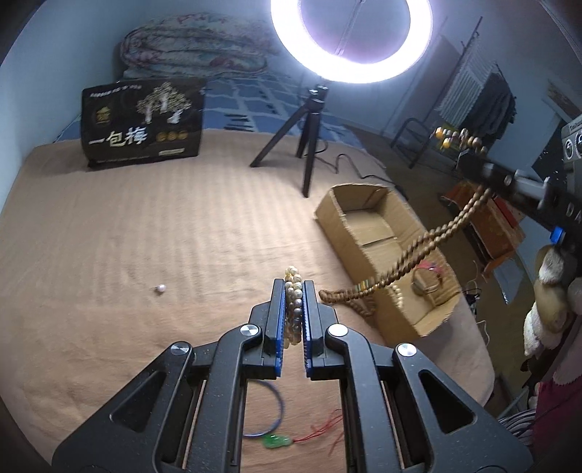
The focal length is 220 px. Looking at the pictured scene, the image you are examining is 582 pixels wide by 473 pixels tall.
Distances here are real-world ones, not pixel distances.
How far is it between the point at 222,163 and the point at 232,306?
27.6 centimetres

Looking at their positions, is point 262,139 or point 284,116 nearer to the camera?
point 262,139

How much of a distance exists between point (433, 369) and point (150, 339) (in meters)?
0.246

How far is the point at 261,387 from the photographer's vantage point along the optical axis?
0.627ft

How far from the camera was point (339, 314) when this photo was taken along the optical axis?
0.278 meters

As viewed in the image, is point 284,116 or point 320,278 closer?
point 320,278

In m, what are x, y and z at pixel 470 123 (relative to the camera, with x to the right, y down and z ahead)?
(1.804, -1.073, 1.527)

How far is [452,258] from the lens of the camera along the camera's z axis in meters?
1.072

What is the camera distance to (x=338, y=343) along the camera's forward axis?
0.073 metres

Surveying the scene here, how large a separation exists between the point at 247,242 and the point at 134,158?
265 millimetres

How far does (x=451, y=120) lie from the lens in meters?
1.482

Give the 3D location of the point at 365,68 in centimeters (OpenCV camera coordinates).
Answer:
(12.1, -26.4, 28.4)

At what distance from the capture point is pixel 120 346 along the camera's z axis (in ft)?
0.530

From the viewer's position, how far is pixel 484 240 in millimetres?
1172

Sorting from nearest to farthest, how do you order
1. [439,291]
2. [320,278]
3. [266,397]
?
1. [266,397]
2. [320,278]
3. [439,291]

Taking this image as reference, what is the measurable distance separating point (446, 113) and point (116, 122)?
2168mm

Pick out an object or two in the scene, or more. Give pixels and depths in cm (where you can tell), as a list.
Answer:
- cardboard box [367, 233]: 39.0 cm
- folded quilt [193, 47]
- necklace [436, 239]
- black snack bag [142, 122]: 28.6 cm
- blue bangle [271, 411]
- pearl bracelet [293, 309]

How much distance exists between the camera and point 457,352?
0.945 feet
